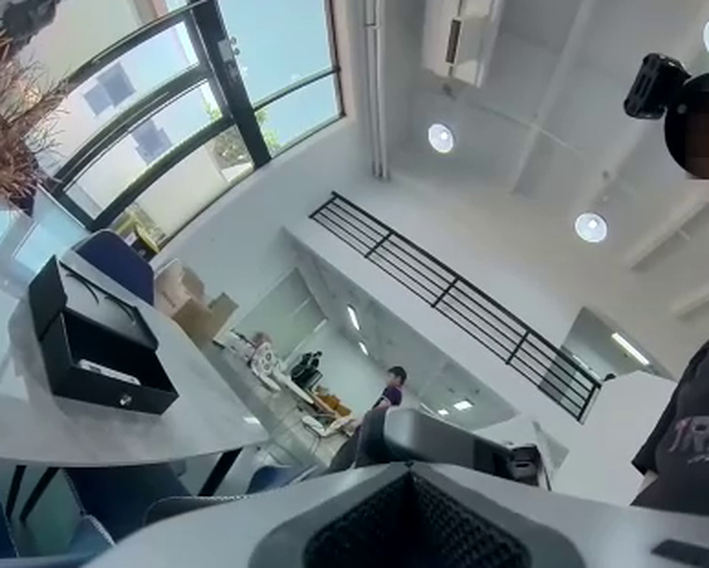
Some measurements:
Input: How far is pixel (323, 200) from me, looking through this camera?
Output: 210.9 in.
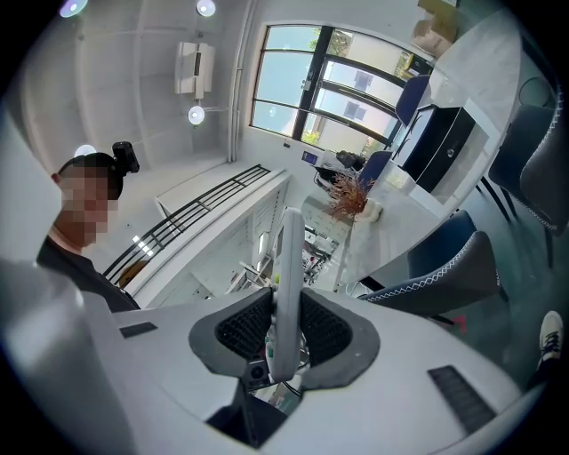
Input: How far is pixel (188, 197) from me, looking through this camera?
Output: 119.8 in.
